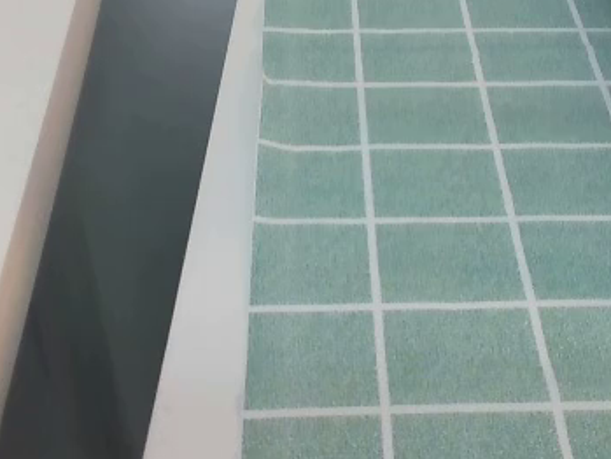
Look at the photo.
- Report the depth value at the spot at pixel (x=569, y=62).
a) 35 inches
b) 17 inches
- b
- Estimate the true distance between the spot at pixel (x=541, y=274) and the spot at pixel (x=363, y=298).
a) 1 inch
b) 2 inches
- b
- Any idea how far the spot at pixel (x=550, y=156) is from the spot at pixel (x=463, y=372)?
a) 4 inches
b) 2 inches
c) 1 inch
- a
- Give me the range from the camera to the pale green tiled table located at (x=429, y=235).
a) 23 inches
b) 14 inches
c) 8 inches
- b
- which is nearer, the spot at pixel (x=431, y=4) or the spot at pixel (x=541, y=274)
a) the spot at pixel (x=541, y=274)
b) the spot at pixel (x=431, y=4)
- a
